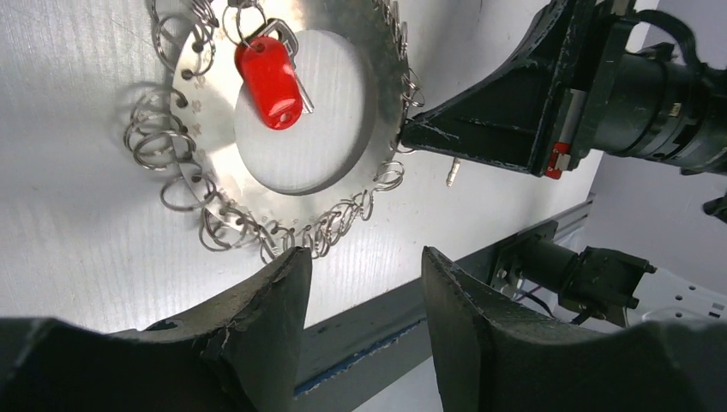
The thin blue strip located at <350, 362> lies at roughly 316 mm from the camera.
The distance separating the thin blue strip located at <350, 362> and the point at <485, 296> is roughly 252 mm.
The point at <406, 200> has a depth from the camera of 290 mm.
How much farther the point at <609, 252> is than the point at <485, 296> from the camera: 360 mm.
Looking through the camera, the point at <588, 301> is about 443 mm away.
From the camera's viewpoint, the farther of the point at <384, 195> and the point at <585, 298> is the point at <585, 298>.
